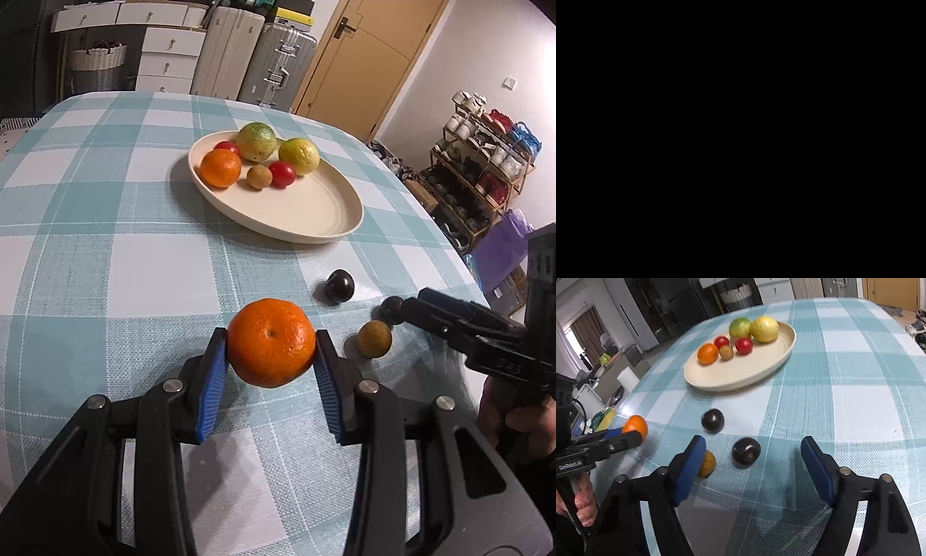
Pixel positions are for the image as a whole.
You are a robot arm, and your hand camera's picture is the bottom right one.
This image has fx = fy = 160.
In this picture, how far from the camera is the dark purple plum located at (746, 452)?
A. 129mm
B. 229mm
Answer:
A.
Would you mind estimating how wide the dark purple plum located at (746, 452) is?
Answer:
24mm.
